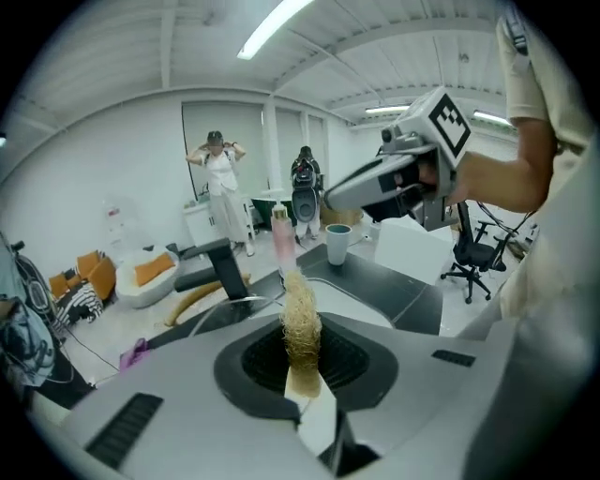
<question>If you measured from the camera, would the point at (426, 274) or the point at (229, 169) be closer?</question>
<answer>the point at (426, 274)</answer>
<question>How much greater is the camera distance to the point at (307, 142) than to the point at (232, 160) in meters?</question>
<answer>approximately 1.46 m</answer>
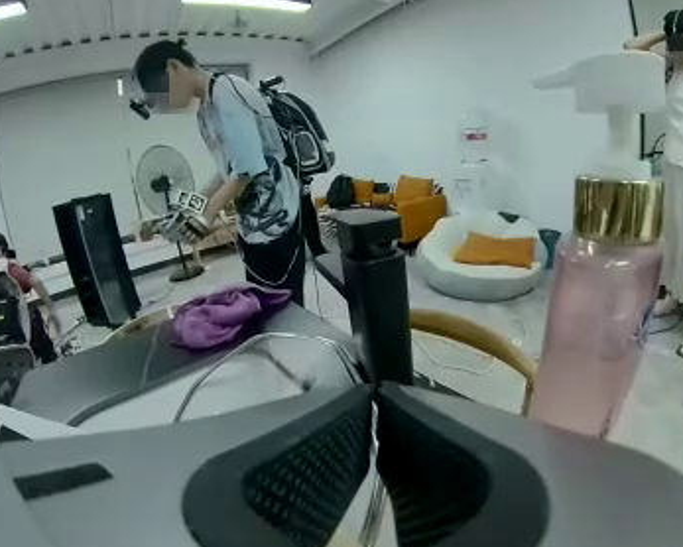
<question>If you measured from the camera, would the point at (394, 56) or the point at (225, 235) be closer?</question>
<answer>the point at (394, 56)</answer>
